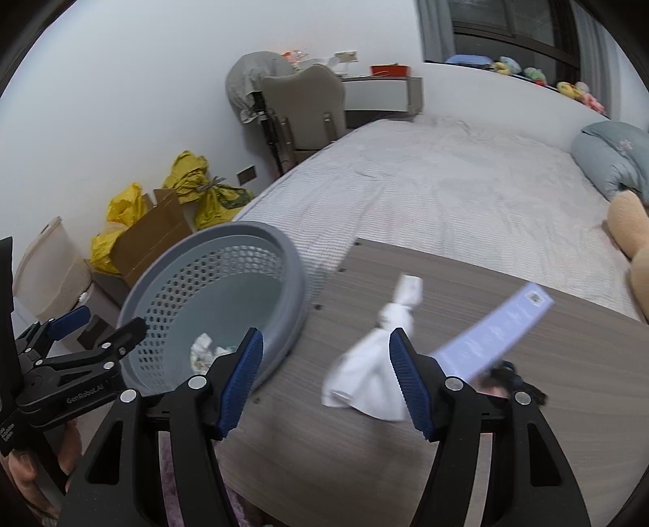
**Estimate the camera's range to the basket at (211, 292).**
approx. 395 mm

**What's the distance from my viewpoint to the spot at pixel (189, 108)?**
approx. 998 mm

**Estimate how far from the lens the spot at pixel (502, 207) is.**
approx. 493 mm

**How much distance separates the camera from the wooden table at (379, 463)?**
approx. 144 mm

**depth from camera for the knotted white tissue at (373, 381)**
approx. 177 mm

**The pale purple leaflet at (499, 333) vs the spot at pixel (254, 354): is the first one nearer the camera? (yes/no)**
no

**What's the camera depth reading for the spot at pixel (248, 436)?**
approx. 171 mm

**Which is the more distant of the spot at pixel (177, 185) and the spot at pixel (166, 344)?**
the spot at pixel (177, 185)

